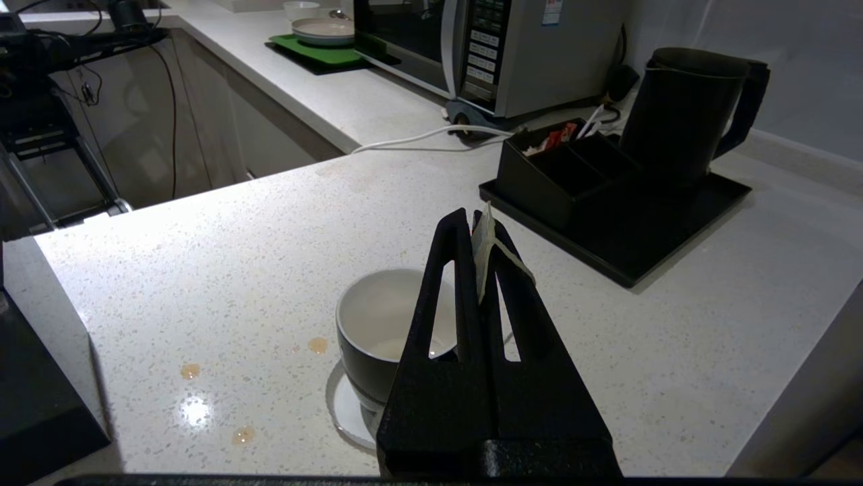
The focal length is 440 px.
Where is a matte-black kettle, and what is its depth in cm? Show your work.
Position in the image: (696, 79)
Edge pixels: (668, 184), (714, 53)
Apparent span = sqrt((714 - 668)^2 + (184 - 53)^2) = 139 px
True span ≈ 17.6 cm
Distance from the camera = focal length * true span / apparent span = 440 * 17.6 / 139 = 55.7 cm
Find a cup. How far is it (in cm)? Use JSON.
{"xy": [375, 306], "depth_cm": 34.3}
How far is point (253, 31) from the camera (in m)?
1.269
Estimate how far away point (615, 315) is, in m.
0.455
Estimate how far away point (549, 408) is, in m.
0.075
